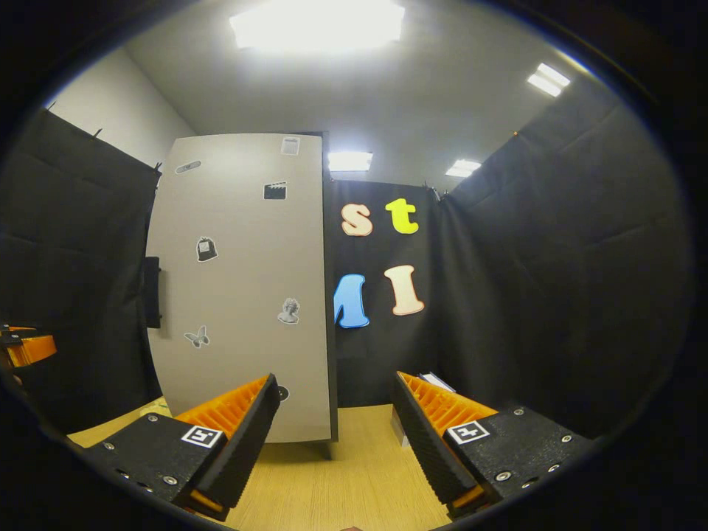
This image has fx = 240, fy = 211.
The range from the camera to point <354, 367> is 110.1 cm.
Along the camera's viewing axis, point <374, 119> is 207.2 cm out.
For point <236, 103> versus point <351, 372>, the deeper object is point <236, 103>.
In camera coordinates, point <220, 281> has a depth of 38.1 cm.
From point <374, 119> to point <351, 372> it is 258.7 cm.
